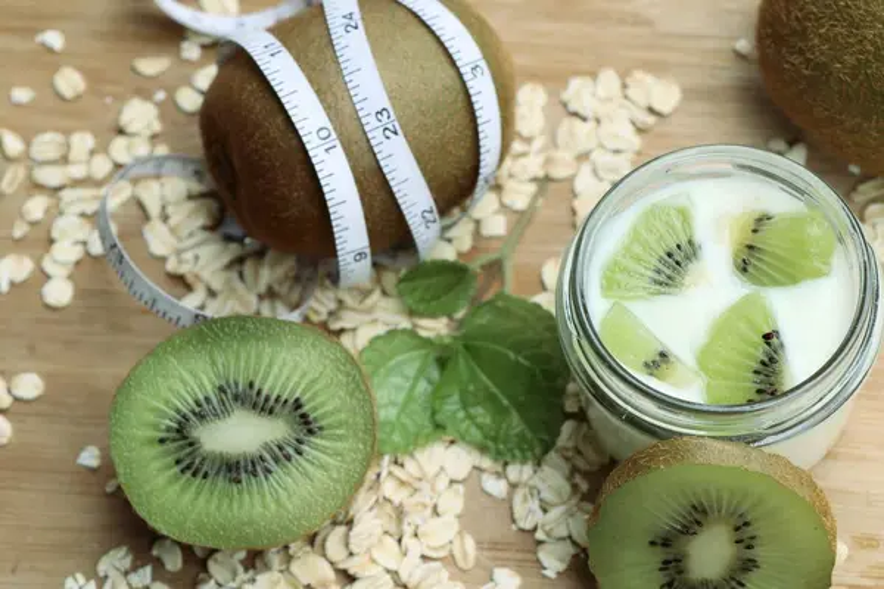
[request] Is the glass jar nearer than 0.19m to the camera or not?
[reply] Nope
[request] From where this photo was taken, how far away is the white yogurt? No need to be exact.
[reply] About 0.42m from the camera.
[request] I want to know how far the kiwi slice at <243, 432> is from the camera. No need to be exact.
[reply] Roughly 0.44m.
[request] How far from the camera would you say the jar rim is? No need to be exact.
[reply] Around 0.43m.
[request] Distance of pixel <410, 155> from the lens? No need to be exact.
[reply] That's 0.44m.
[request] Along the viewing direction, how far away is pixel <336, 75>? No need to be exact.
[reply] About 0.44m.
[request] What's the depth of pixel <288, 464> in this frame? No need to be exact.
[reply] Pixel <288, 464> sits about 0.44m away.
